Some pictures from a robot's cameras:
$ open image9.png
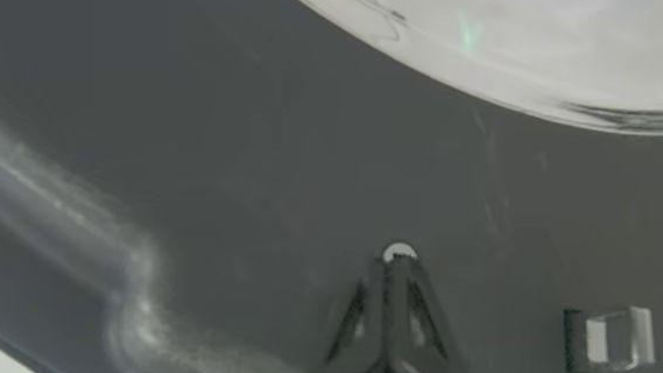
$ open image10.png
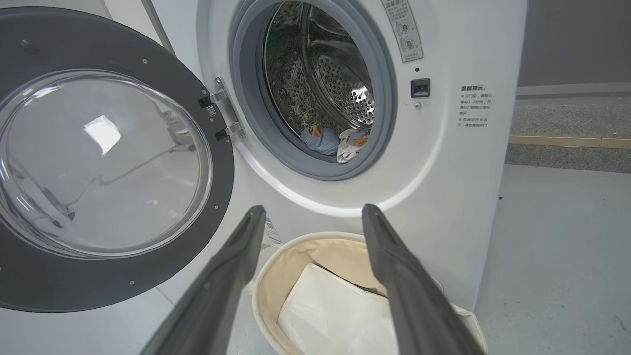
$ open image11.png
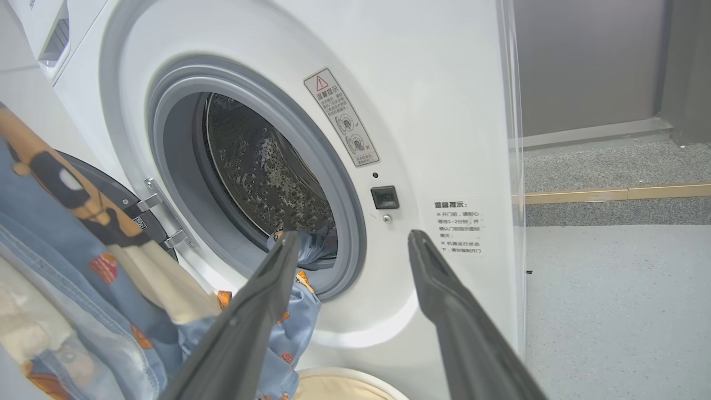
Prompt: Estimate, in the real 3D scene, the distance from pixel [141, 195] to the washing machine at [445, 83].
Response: 48.8 cm

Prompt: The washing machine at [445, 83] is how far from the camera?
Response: 15.9 cm

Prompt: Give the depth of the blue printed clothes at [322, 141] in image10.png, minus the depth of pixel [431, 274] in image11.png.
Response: 45.3 cm

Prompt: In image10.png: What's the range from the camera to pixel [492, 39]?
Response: 22.0 cm

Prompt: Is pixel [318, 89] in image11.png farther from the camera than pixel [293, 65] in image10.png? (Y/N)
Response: N

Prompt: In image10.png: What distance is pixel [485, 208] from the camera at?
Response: 31.5 cm

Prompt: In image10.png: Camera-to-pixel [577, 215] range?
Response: 61.6 cm

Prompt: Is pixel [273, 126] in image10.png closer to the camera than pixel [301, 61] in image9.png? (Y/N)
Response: N

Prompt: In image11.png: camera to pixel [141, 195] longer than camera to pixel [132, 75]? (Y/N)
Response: Y

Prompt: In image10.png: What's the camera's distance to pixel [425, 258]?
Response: 42.9 cm

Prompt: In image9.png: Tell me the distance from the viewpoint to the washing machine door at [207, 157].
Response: 12.4 cm

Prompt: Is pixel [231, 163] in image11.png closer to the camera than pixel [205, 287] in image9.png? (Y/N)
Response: N

